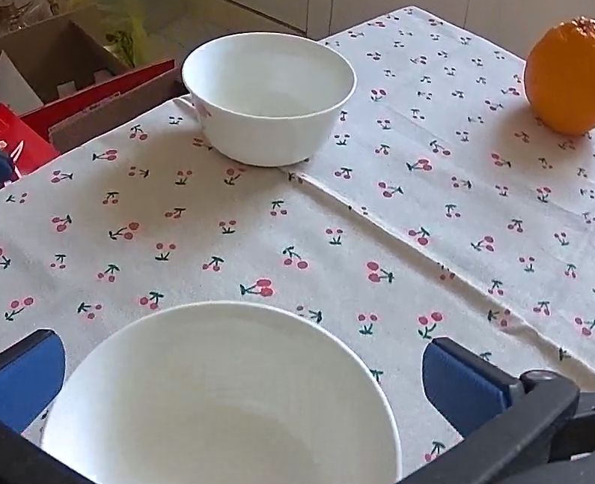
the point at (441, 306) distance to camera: 296 millimetres
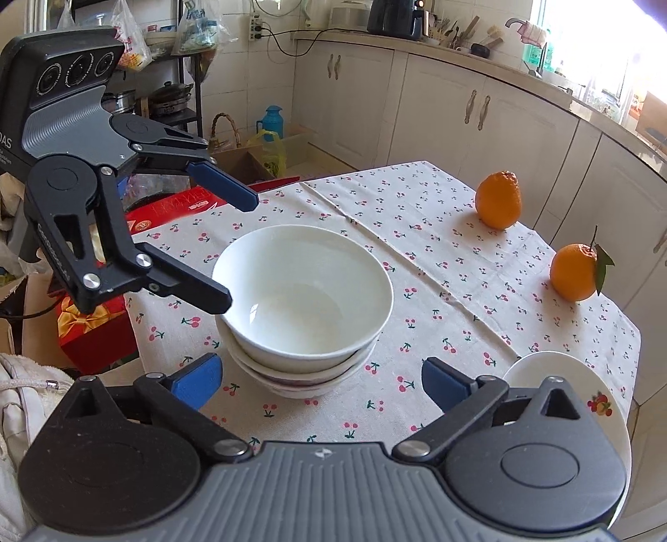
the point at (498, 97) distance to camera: 811 millimetres
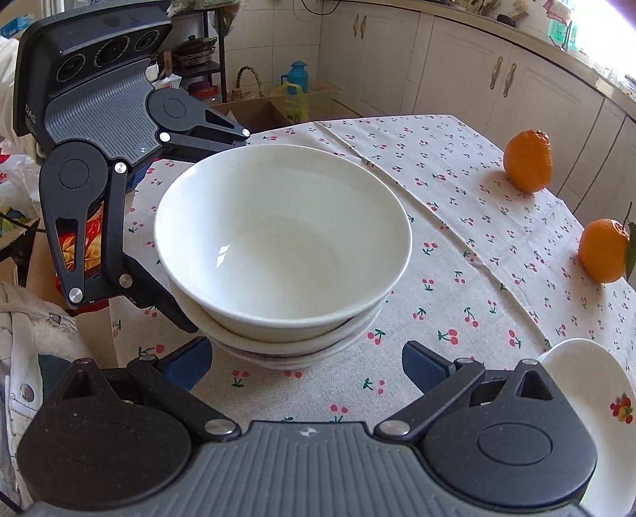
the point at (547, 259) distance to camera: 256 millimetres
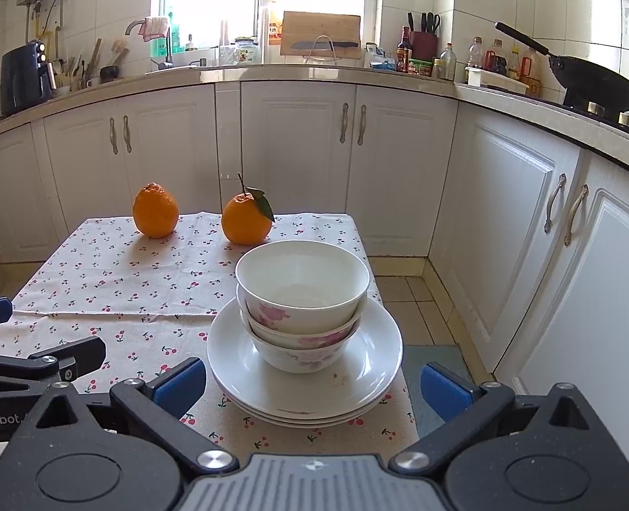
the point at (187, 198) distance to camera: 1190 millimetres
